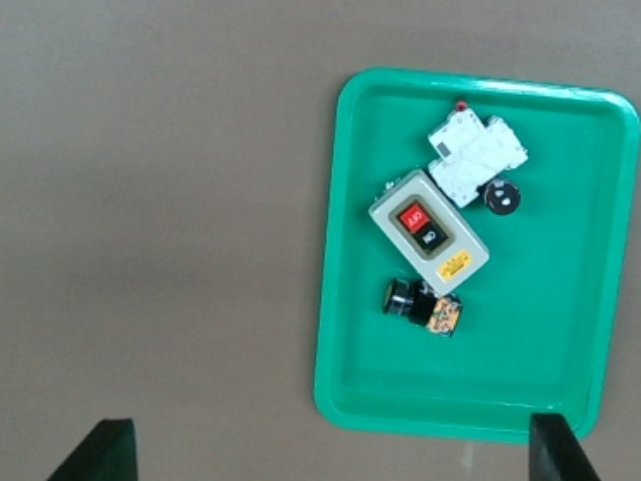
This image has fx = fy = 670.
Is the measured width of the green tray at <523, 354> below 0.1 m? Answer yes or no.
No.
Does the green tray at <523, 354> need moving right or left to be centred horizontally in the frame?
Left.
